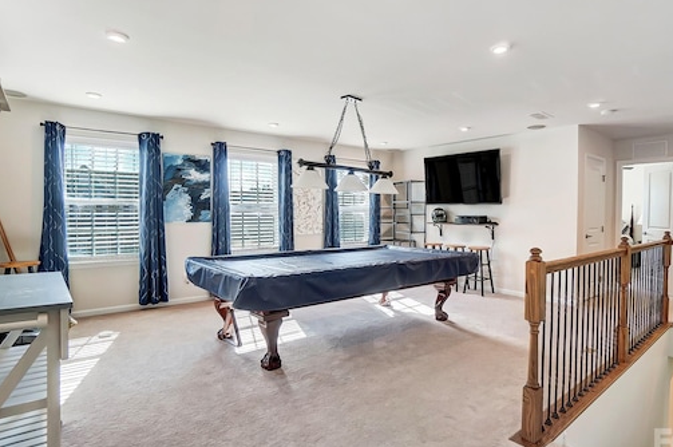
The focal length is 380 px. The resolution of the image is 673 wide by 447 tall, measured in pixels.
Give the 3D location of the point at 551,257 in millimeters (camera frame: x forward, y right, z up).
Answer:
(5267, 3130, -494)

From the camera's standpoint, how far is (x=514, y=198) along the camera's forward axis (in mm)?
5711

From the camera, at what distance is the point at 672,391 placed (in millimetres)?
4232

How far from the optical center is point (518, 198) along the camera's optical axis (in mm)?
5654

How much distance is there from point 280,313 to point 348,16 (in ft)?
7.26

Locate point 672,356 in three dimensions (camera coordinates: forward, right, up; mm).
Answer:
(3719, 3525, -1396)

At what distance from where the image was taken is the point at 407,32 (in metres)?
2.49

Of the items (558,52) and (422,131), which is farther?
(422,131)

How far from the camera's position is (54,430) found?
155 centimetres

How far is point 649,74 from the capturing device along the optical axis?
2998mm

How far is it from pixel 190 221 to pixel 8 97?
226cm

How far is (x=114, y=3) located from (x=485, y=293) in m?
5.59

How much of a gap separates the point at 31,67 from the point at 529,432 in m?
4.60

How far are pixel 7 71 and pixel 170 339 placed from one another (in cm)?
277

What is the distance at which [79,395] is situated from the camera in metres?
2.79

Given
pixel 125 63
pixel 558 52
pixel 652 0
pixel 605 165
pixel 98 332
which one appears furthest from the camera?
pixel 605 165

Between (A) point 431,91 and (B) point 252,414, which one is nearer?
(B) point 252,414

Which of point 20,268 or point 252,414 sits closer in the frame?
point 252,414

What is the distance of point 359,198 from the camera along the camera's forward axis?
7.29 m

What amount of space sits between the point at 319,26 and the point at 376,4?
0.44m

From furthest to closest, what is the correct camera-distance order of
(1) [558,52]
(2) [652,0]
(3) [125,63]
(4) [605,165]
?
1. (4) [605,165]
2. (3) [125,63]
3. (1) [558,52]
4. (2) [652,0]

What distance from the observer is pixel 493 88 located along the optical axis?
3.56m

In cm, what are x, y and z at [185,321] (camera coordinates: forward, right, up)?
(451, -172, -113)
